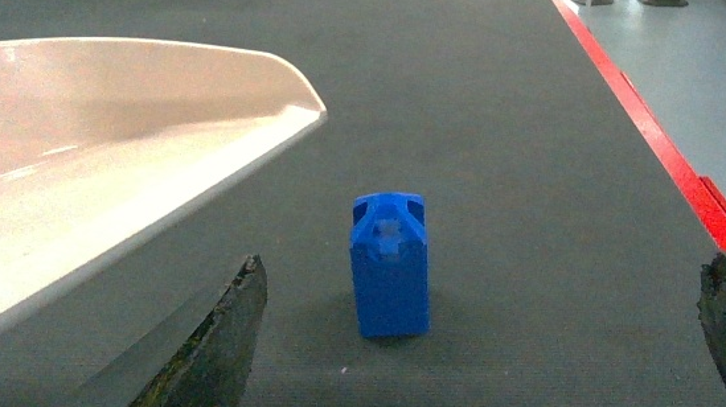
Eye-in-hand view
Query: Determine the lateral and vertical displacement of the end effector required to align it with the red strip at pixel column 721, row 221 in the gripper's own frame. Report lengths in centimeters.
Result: 23.5 cm right, 20.8 cm down.
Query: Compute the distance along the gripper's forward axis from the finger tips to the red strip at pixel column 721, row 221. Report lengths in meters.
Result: 0.288 m.
